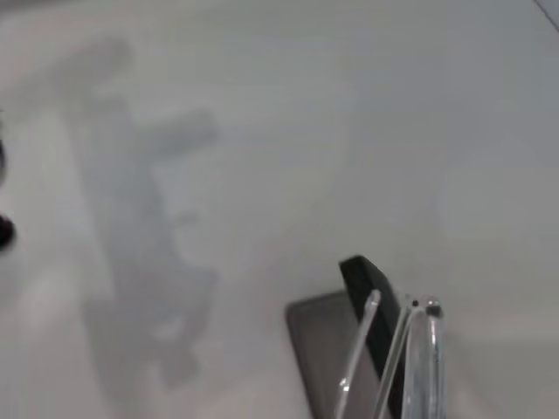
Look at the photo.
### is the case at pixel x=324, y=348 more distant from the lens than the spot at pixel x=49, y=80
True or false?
false

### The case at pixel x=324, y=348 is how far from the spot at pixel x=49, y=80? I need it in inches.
around 16 inches

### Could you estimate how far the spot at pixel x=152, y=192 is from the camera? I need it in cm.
around 47 centimeters

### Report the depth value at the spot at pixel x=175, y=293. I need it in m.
around 0.42 meters

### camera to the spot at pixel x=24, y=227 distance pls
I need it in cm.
around 46 centimeters

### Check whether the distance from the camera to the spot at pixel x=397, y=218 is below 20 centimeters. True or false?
false

